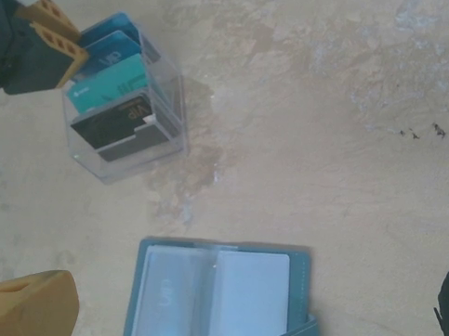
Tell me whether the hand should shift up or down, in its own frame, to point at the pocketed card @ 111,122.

Down.

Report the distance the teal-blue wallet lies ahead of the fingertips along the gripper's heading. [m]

0.126 metres.

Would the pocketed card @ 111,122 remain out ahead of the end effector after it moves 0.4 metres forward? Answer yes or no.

No.

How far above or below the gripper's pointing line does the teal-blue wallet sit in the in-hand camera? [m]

Down: 0.161 metres.

